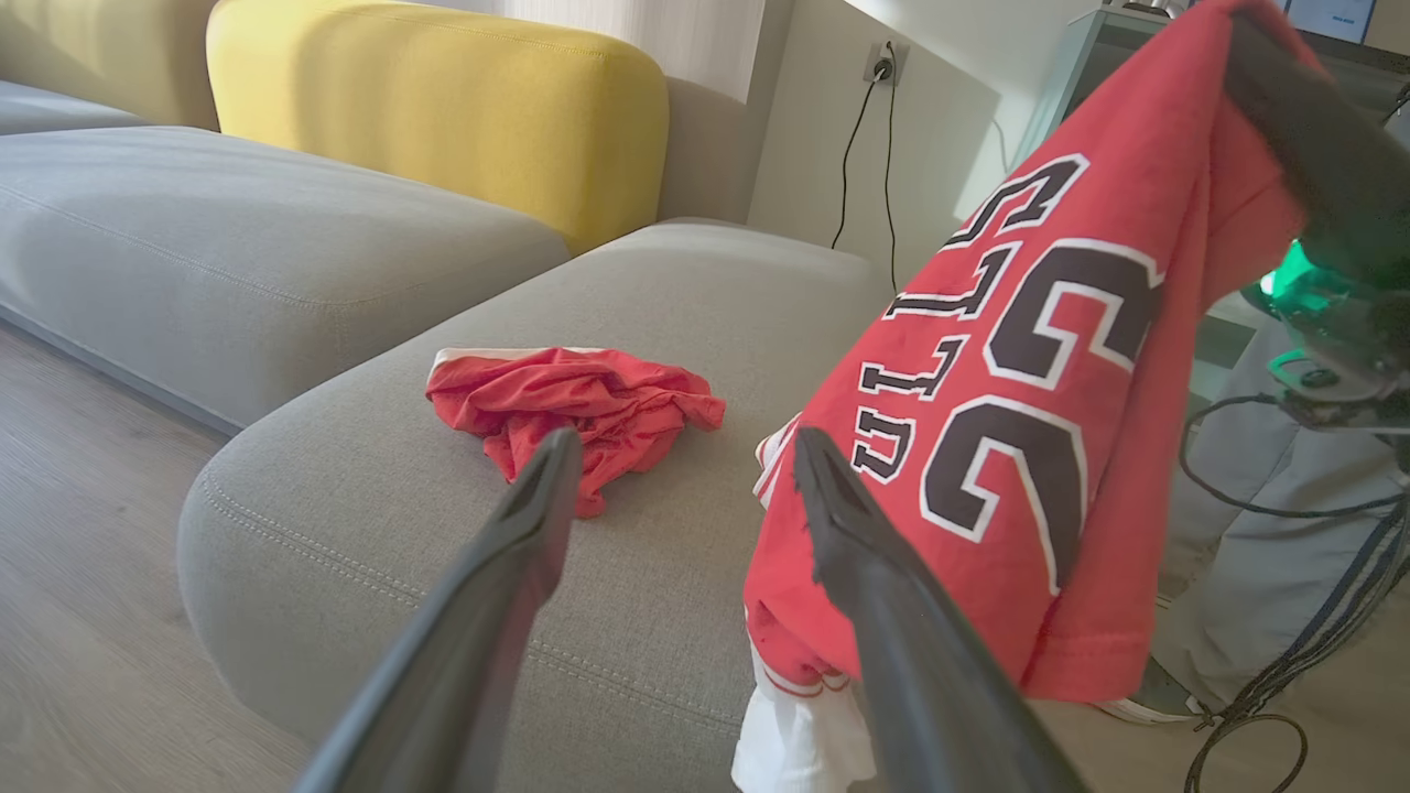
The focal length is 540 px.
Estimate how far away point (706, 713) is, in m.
0.31
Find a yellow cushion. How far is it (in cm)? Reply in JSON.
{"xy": [501, 108], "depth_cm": 101.9}
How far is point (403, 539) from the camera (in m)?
0.36
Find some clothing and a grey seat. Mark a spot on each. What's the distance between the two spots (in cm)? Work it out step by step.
Clothing: pixel (507, 394), depth: about 36.6 cm
Grey seat: pixel (345, 497), depth: about 37.7 cm
Offset across the image: about 13.9 cm
Depth offset = 37.7 - 36.6 = 1.1 cm
Total distance = sqrt(offset across the image^2 + depth offset^2) = sqrt(13.9^2 + 1.1^2) = 13.9 cm
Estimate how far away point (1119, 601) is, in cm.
13.5
